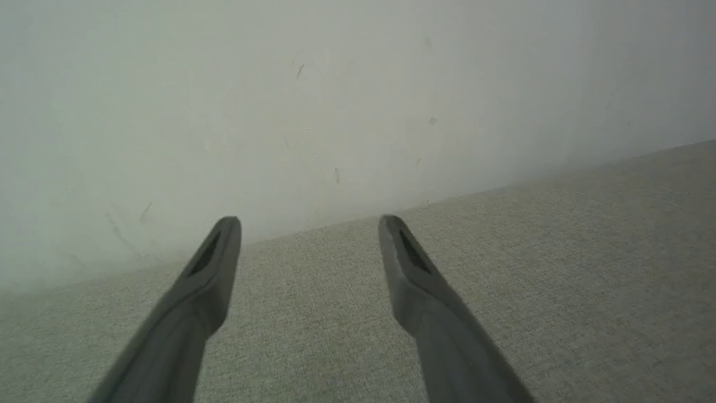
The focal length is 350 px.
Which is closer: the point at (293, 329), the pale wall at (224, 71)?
point at (293, 329)

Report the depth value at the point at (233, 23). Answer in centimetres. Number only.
31.2

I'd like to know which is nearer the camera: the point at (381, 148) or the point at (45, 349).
point at (45, 349)

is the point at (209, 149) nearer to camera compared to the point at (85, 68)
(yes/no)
no

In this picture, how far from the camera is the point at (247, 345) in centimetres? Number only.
19.9

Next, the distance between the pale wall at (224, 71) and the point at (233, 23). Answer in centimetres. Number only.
4.6

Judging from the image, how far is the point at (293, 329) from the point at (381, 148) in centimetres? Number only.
27.4

